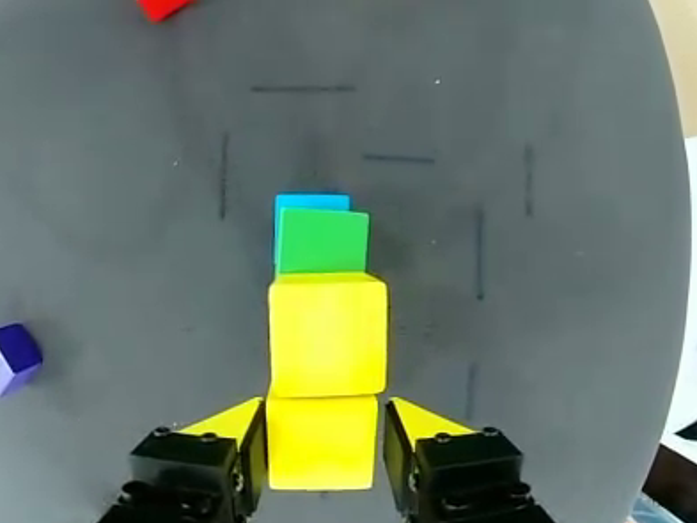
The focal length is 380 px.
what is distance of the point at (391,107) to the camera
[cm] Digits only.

17.6

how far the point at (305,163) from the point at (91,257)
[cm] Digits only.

12.5

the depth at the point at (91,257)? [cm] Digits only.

16.6

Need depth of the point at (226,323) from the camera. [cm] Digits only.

17.4

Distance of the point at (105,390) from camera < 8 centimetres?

no

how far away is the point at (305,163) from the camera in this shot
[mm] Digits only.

175

